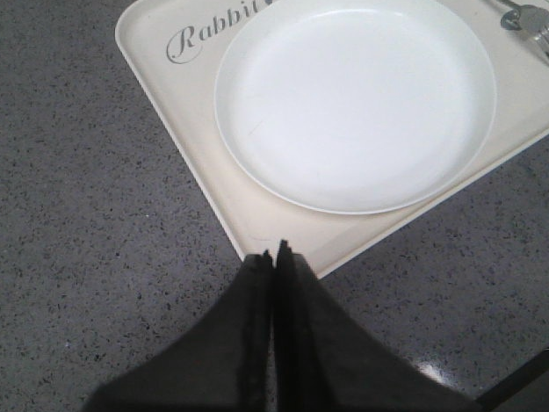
How far off is the point at <523, 138> from whoever took this picture? No need to be exact. Say it as you would aloud. Answer: Twenty-eight centimetres
i need the depth for the point at <388, 304>
No need to be exact. Say it as you would aloud. Answer: Twenty-five centimetres
From the camera's viewpoint, is the point at <321, 57> closer in than the point at <272, 292>? Answer: No
dist the point at <272, 292> to the point at <497, 263>? No need to be exact. Say it as you would aloud. Answer: Nineteen centimetres
How far into the scene is the point at <497, 263>, counting from the camera? No need to be exact. Say it as you would aloud. Answer: Twenty-five centimetres
Can you tell if the point at <502, 114> is more than 10 centimetres away from the camera? Answer: Yes
Would you say the point at <267, 16> lies more than 20 centimetres from where the camera is? Answer: Yes
If I drew a straight line from the point at <388, 304> to the point at <502, 114>, how long would it be? No need to be exact. Say it as you would aloud. Answer: Fifteen centimetres
